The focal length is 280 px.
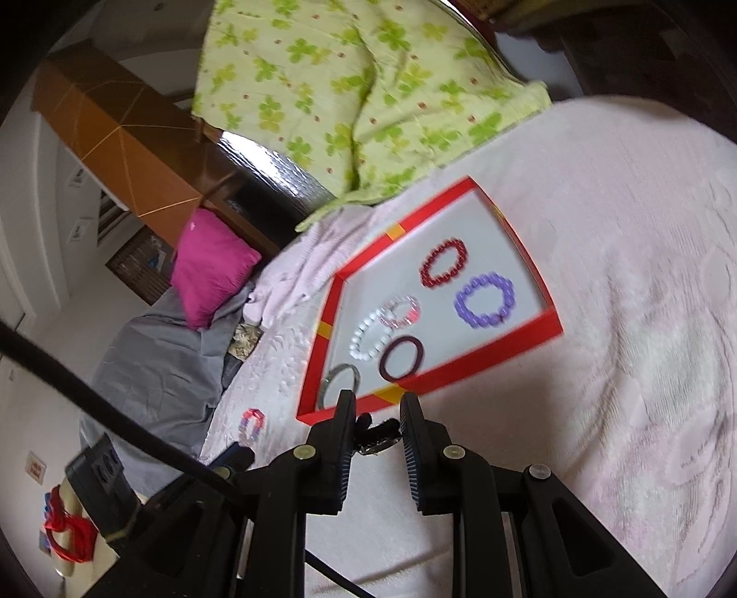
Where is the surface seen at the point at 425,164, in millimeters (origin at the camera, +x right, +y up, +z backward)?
(119, 368, -570)

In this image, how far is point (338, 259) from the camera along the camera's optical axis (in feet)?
2.013

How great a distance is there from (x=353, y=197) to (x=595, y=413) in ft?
2.372

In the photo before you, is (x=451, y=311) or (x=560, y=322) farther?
(x=451, y=311)

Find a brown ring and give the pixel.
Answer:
[401,359]

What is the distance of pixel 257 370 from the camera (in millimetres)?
568

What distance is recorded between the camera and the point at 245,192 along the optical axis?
98.4cm

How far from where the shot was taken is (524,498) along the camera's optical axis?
0.058m

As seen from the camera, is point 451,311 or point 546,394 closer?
point 546,394

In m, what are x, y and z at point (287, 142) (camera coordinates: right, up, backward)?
(-0.300, 0.634, -0.806)

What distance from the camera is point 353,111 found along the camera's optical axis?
0.675 meters

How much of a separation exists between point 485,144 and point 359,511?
62.6 cm

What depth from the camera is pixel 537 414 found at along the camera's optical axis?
0.478 feet

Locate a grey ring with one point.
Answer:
(341, 380)

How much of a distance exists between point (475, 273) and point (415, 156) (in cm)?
53.0

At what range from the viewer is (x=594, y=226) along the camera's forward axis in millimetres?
183

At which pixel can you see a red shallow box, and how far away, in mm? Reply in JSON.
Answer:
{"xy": [502, 343], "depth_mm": 170}

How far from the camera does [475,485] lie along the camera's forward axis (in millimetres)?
61

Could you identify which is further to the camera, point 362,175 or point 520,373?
point 362,175

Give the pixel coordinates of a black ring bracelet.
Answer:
(376, 435)

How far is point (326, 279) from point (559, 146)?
21.15 inches
